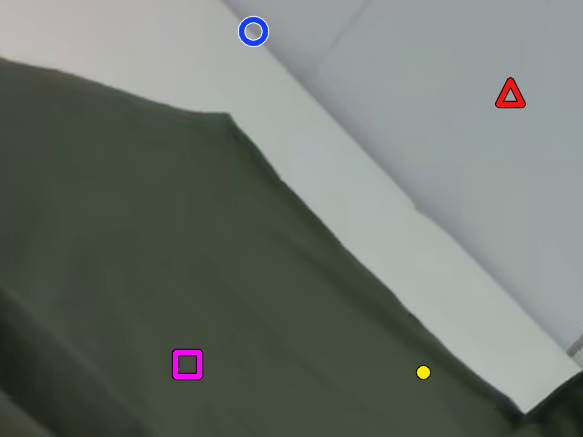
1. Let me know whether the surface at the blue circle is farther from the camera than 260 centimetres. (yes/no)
No.
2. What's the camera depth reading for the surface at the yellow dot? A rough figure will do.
About 58 centimetres.
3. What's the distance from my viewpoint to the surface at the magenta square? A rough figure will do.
About 43 centimetres.
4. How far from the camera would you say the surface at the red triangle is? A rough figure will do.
About 98 centimetres.
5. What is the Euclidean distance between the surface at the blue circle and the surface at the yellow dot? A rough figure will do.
About 64 centimetres.
